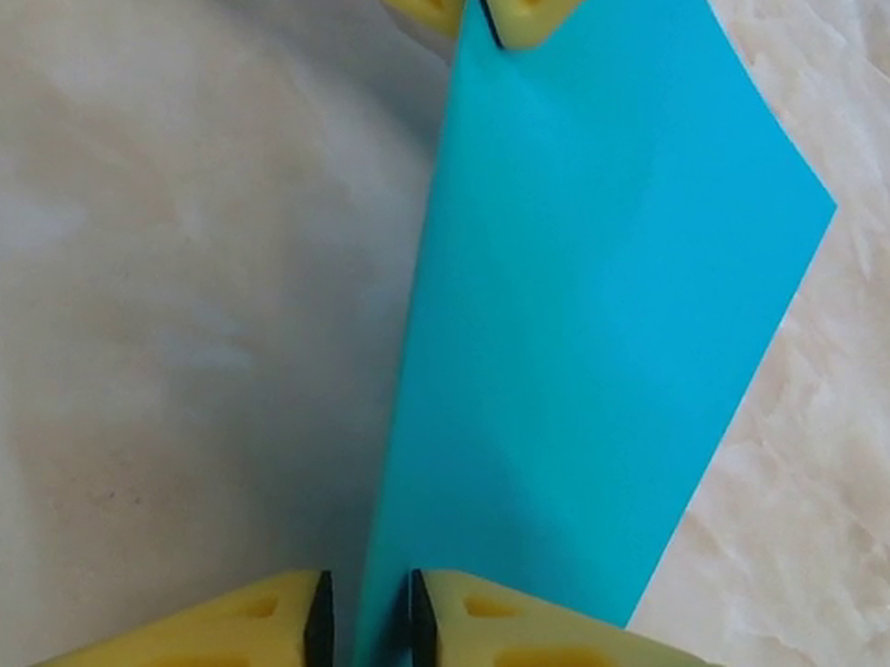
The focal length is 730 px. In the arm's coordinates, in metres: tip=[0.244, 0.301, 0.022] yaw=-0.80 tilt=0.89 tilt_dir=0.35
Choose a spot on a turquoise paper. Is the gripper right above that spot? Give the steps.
Turquoise paper: pixel (612, 405)
Spot straight below the gripper: (372, 605)
Offset right in the picture ≈ 0.053 m
Offset up in the picture ≈ 0.033 m
Picture right, in the arm's axes = (cos(yaw), sin(yaw)) = (cos(-0.80), sin(-0.80)) = (0.697, -0.717)
Picture up, in the arm's axes = (-sin(yaw), cos(yaw)) = (0.717, 0.697)
Move = offset right * picture right + offset up * picture up = 0.053 * (0.697, -0.717) + 0.033 * (0.717, 0.697) = (0.061, -0.015) m
New position = tip + move = (0.244, 0.301) + (0.061, -0.015) = (0.305, 0.286) m
Distance to move = sqrt(0.061^2 + (-0.015)^2) = 0.063 m
Lined up (within 0.02 m)? 0.063 >= 0.02, so no
